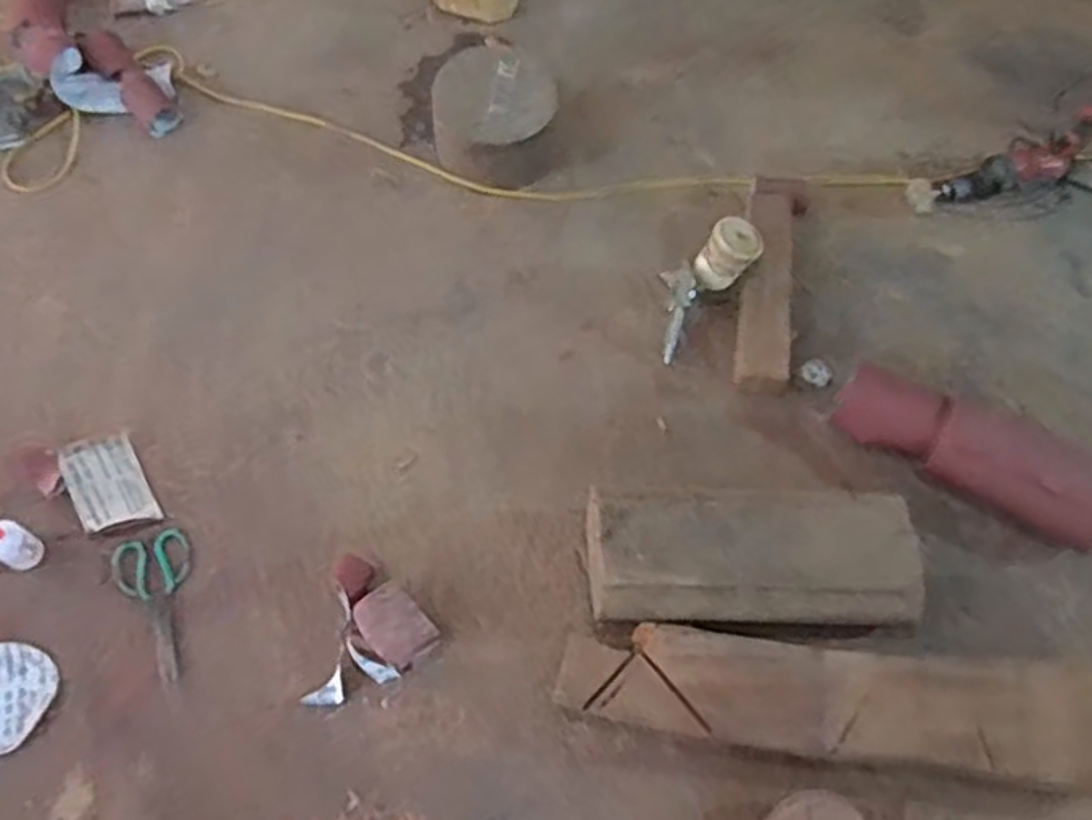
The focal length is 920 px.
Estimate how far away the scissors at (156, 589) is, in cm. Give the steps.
Edges: (169, 524), (169, 685)
Real span across the line of sight ~ 24.5 cm
Span in the image = 685 - 524 = 161 px
Depth = focal length * real span / span in the image = 920 * 24.5 / 161 = 140.0 cm
